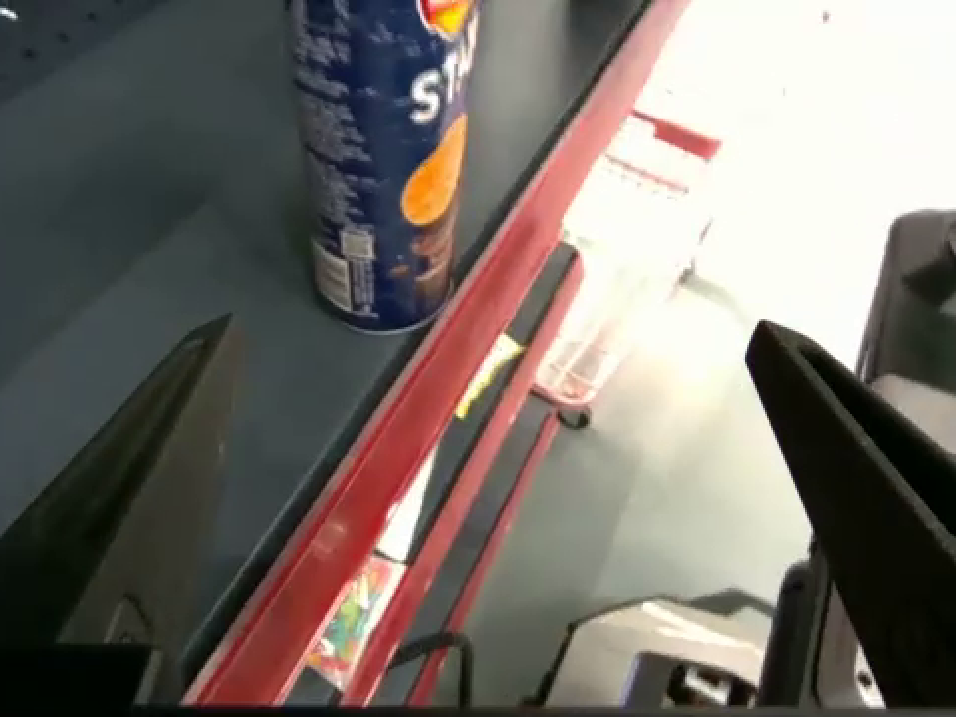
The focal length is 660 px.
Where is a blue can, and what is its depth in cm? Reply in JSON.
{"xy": [383, 50], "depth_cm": 20.3}
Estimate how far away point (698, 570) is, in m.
1.235
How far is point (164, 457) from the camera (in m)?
0.092
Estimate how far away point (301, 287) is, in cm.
31.8
